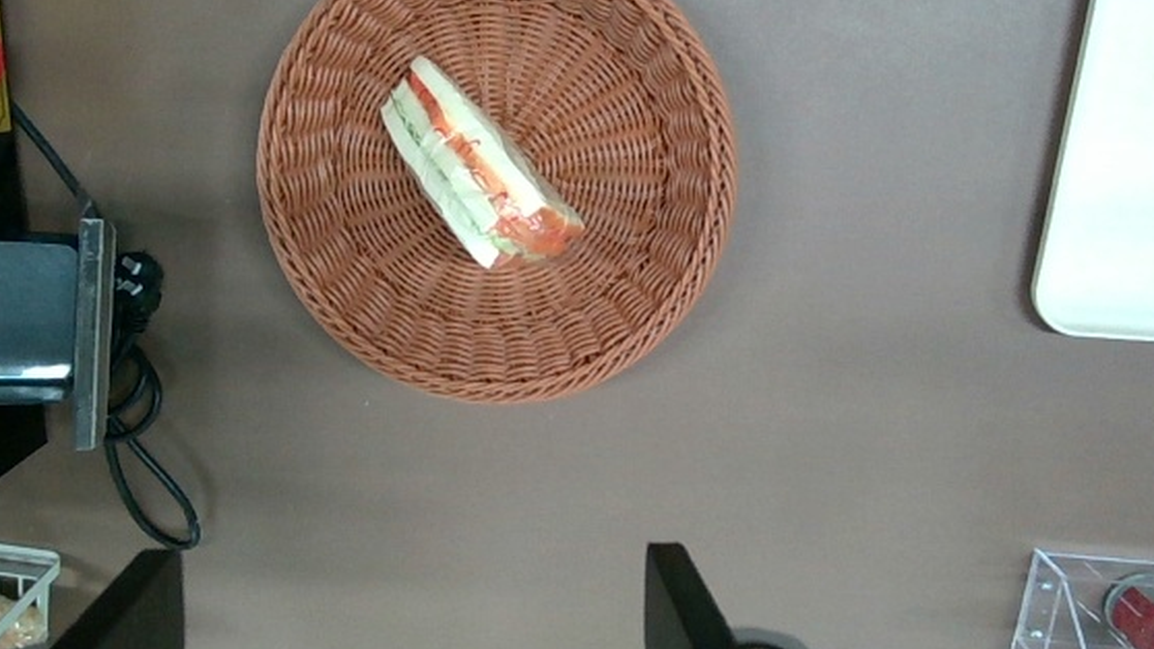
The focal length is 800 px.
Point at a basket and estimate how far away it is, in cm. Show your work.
Location: (338, 79)
Edges: (257, 164), (737, 164)
Span in pixels = 737 - 257 = 480 px
Physical span ~ 29.4 cm
Distance = focal length * physical span / span in pixels = 800 * 29.4 / 480 = 49.0 cm
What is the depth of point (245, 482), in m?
0.598
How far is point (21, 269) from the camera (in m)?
0.505
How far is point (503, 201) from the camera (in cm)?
42.8
